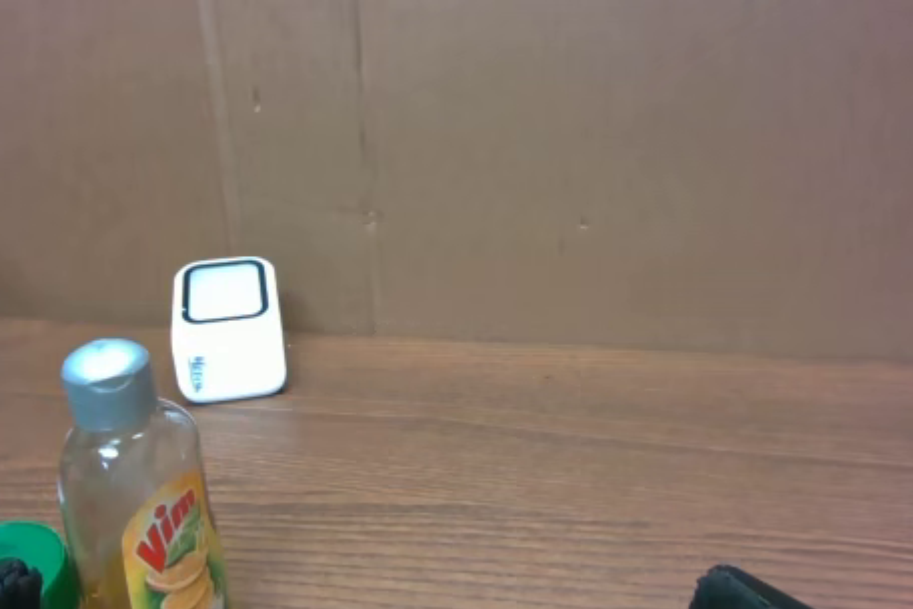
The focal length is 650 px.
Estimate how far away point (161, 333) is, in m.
0.701
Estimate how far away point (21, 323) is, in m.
0.739
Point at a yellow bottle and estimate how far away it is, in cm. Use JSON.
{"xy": [141, 533], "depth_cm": 24.8}
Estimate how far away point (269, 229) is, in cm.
63.9
